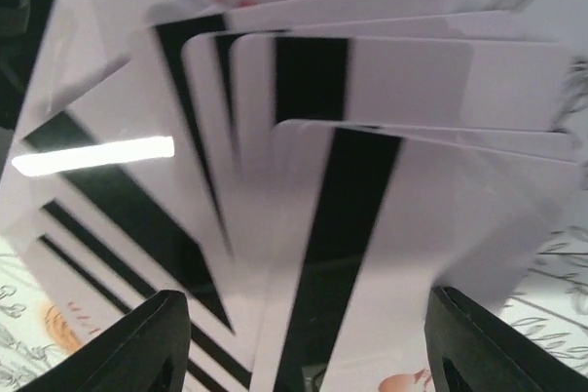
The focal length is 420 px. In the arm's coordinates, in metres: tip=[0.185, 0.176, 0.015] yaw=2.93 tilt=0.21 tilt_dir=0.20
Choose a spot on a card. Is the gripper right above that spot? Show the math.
Card: pixel (383, 207)
Where the gripper would land: (316, 294)
Gap right in the image ≈ 0.014 m
Gap up in the image ≈ 0.026 m
Image right, in the arm's axes = (cos(yaw), sin(yaw)) = (cos(2.93), sin(2.93)) = (-0.978, 0.210)
Image up, in the arm's axes = (-sin(yaw), cos(yaw)) = (-0.210, -0.978)
Move = gap right * image right + gap up * image up = 0.014 * (-0.978, 0.210) + 0.026 * (-0.210, -0.978) = (-0.019, -0.022) m
Target = tip + move = (0.185, 0.176) + (-0.019, -0.022) = (0.166, 0.154) m
Distance to move = sqrt((-0.019)^2 + (-0.022)^2) = 0.029 m
Lined up (within 0.02 m)? 0.029 >= 0.02, so no
